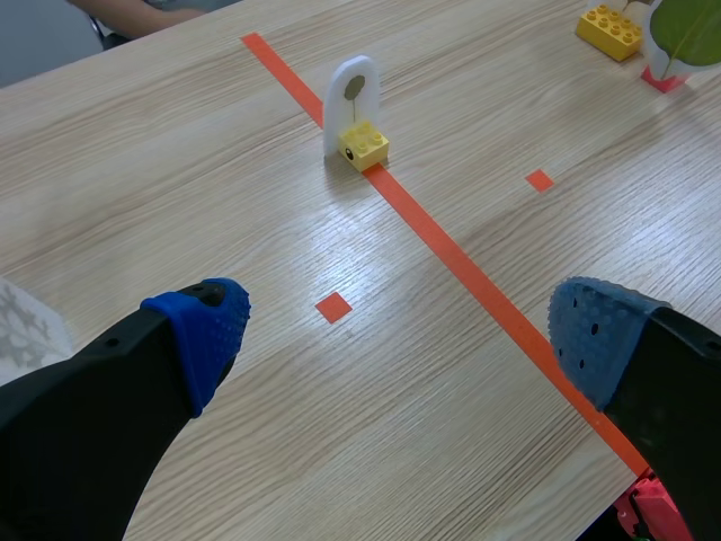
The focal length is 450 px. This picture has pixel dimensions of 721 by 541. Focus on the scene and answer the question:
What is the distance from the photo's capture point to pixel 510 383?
0.997ft

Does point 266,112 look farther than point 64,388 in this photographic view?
Yes

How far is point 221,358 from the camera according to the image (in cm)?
10.5

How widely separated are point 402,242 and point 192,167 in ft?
0.642

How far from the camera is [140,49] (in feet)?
1.488

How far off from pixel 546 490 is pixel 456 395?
0.258 ft

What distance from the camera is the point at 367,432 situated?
0.288 meters

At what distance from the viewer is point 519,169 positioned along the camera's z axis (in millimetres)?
388

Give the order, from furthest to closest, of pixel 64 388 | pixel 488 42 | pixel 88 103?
1. pixel 488 42
2. pixel 88 103
3. pixel 64 388

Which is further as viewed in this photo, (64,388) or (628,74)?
(628,74)

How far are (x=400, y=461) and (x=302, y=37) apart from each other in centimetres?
42.3

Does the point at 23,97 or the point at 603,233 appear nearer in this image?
the point at 603,233

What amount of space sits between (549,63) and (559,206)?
18.1cm

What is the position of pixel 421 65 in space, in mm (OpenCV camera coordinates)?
(58, -216, 447)

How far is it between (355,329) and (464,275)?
0.310 ft

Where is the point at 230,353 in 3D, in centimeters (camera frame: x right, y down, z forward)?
(-3.3, 1.8, 10.8)

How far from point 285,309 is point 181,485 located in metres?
0.131

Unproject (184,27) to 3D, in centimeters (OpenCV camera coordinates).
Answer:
(-19.3, -27.0, 46.9)

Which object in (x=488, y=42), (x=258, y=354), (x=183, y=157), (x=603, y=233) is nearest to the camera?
(x=258, y=354)

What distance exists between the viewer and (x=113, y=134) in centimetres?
40.1

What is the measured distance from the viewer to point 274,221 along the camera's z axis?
361 mm

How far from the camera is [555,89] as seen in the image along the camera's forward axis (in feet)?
1.423

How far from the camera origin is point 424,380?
0.304 metres
